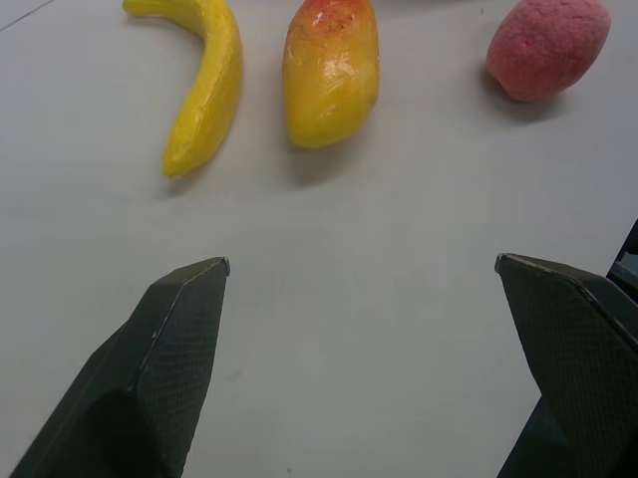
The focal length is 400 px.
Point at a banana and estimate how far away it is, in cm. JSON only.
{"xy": [331, 50], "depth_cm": 19.8}
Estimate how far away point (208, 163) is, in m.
0.22
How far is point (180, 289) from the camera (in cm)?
7.2
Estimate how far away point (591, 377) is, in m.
0.07
